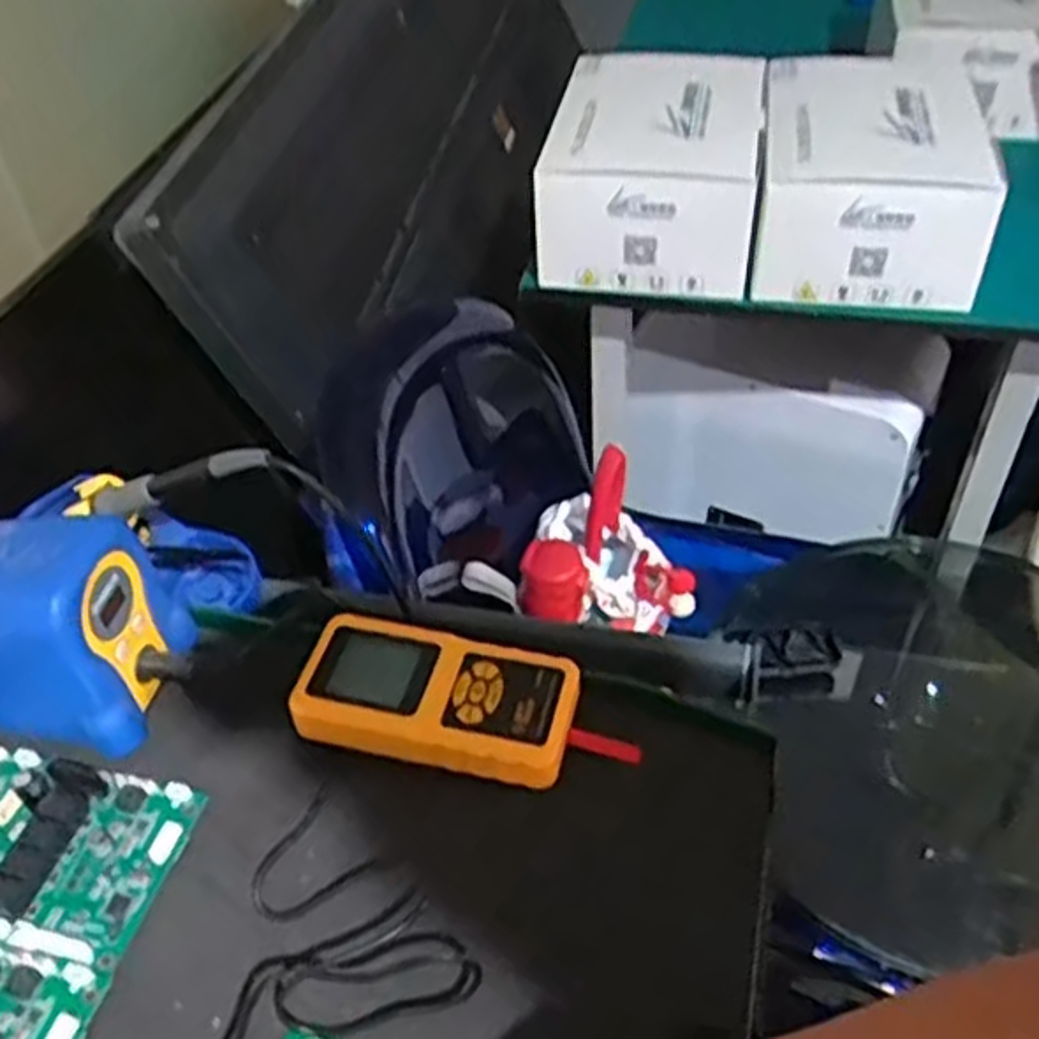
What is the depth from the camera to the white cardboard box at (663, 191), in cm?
105.7
